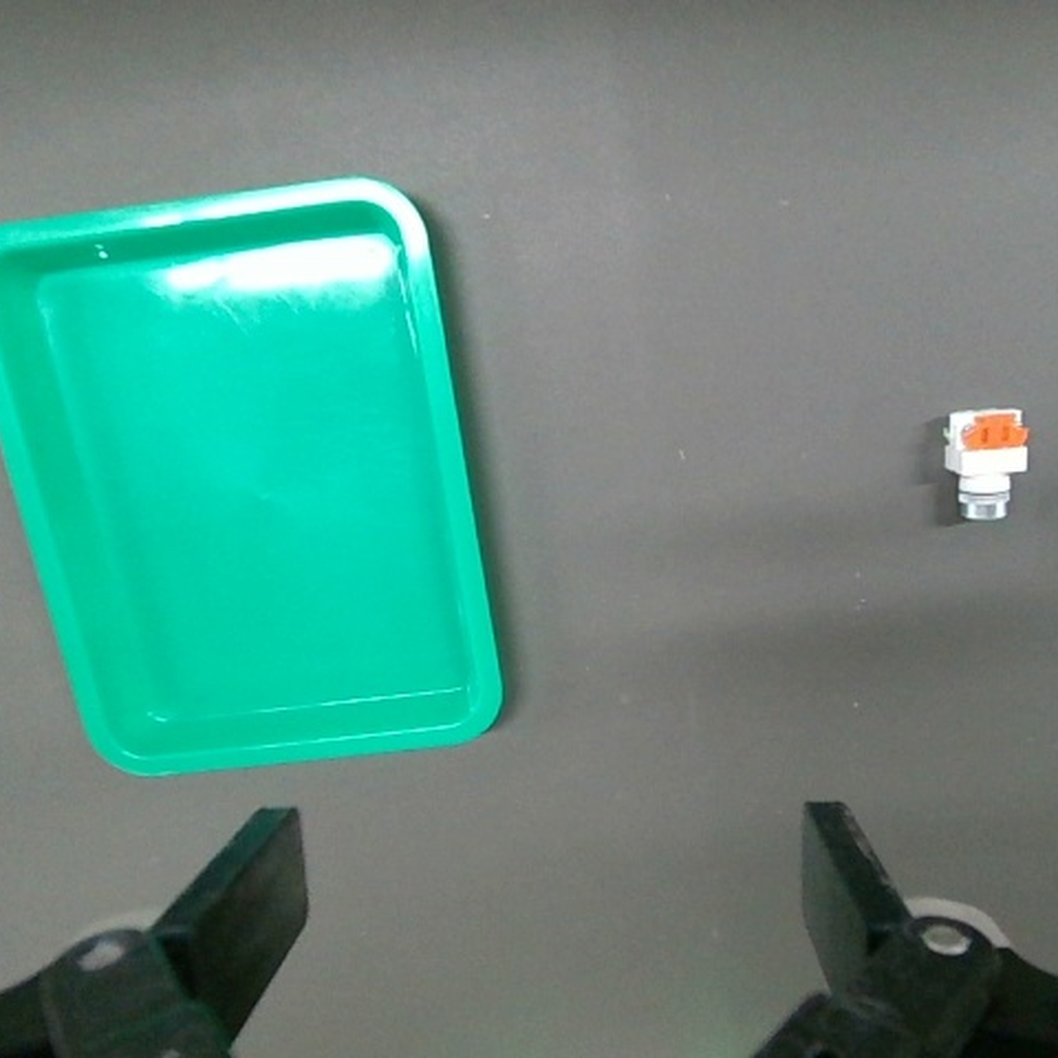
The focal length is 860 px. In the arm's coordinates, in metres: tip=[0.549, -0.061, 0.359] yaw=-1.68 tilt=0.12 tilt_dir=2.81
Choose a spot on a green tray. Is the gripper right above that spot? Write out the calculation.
Green tray: at (219, 380)
Where the gripper would land: (609, 520)
Error right in the image ≈ -0.230 m
Error up in the image ≈ 0.088 m
Image right, in the arm's axes = (cos(yaw), sin(yaw)) = (cos(-1.68), sin(-1.68)) = (-0.109, -0.994)
Image up, in the arm's axes = (-sin(yaw), cos(yaw)) = (0.994, -0.109)
Move = error right × image right + error up × image up = -0.230 × (-0.109, -0.994) + 0.088 × (0.994, -0.109) = (0.113, 0.219) m
Target = tip + move = (0.549, -0.061) + (0.113, 0.219) = (0.662, 0.158) m
Distance to move = √(0.113² + 0.219²) = 0.246 m
Lined up (within 0.02 m)? 0.246 ≥ 0.02, so no
